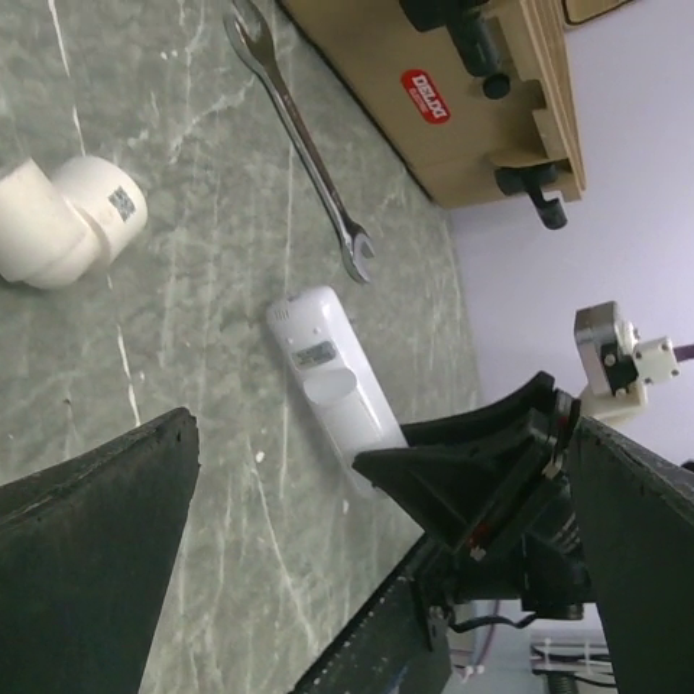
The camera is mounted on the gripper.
Operator: How far is the white remote control at (305, 317) from my fingertips (inches)? Leave out the unit.
Robot: 8.6
Operator: Is the long silver wrench at (246, 28) within a radius of 6 in around the gripper fingertips? True or false?
Robot: false
